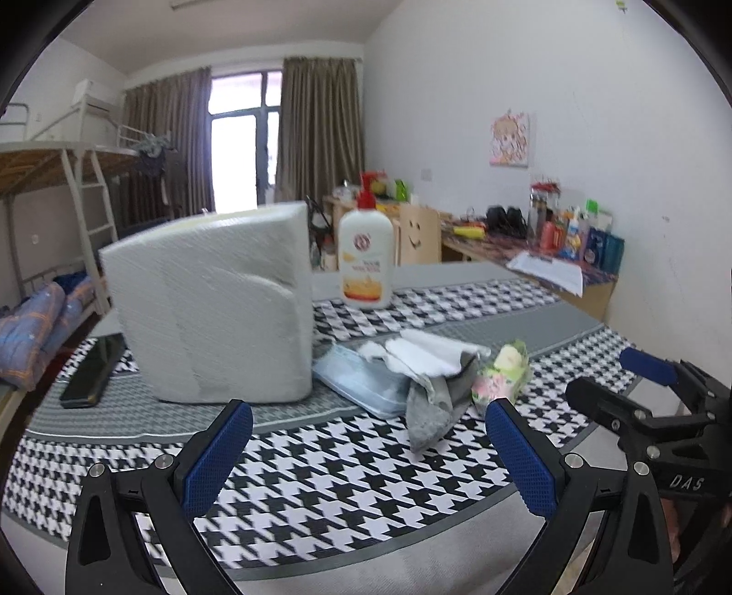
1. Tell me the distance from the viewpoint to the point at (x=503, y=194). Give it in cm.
129.2
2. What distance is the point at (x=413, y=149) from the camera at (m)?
2.100
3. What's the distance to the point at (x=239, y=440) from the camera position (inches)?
3.6
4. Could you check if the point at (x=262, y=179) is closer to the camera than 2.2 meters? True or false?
false
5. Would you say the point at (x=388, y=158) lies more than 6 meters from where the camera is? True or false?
false
